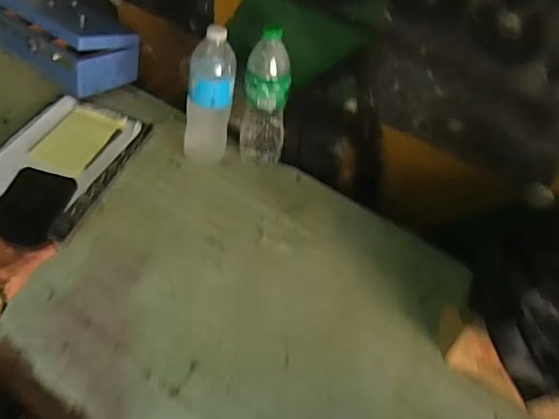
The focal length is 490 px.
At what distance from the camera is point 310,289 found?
0.775m

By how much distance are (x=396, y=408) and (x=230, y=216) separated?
0.397 metres

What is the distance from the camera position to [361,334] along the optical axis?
2.427 feet

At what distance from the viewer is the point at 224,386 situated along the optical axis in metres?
0.668

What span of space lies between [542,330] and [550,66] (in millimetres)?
319

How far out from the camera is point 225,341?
2.319ft

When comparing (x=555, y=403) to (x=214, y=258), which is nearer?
(x=555, y=403)

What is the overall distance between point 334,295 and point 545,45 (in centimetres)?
44.3

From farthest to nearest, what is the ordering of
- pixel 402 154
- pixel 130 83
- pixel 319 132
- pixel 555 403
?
1. pixel 130 83
2. pixel 319 132
3. pixel 402 154
4. pixel 555 403

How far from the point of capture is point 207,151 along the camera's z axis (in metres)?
0.910

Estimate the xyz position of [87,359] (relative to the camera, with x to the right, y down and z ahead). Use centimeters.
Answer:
(-27.2, 21.2, 67.9)

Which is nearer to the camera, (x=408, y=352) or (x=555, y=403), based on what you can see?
(x=555, y=403)

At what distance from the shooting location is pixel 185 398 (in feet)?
2.154

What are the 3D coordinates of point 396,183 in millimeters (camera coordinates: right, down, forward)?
(205, -46, 866)

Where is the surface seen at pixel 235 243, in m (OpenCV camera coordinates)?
(-0.074, 0.057, 0.810)

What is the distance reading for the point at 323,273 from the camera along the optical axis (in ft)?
2.608

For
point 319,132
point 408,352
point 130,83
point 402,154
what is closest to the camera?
point 408,352

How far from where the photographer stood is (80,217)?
797 millimetres

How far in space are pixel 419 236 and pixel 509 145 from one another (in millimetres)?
233

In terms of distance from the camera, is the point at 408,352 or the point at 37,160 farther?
the point at 37,160

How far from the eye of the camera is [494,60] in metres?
0.645

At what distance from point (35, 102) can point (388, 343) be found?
79.3cm

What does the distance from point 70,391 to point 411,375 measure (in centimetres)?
47.7
